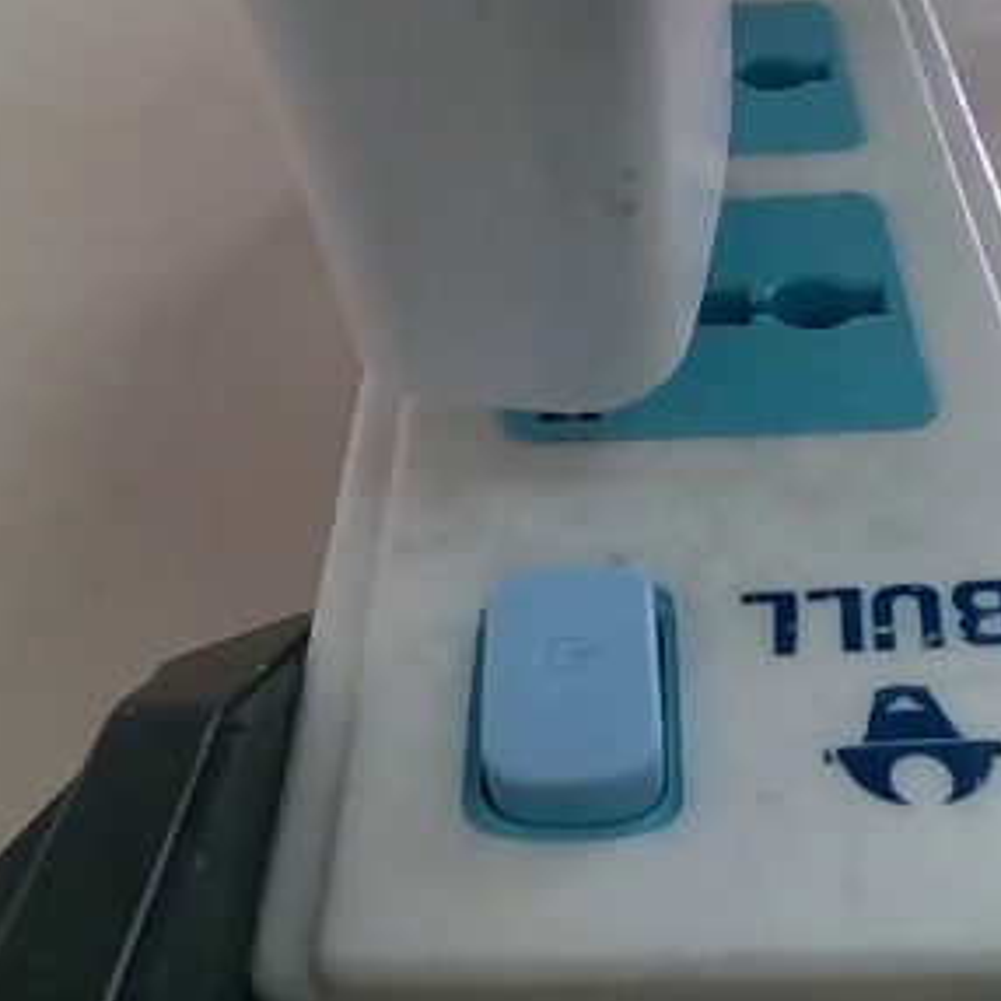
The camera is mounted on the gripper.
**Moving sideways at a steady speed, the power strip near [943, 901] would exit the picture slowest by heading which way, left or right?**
left

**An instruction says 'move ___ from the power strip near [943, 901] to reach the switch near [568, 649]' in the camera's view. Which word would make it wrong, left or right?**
right

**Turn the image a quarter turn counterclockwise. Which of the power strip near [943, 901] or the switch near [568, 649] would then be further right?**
the power strip

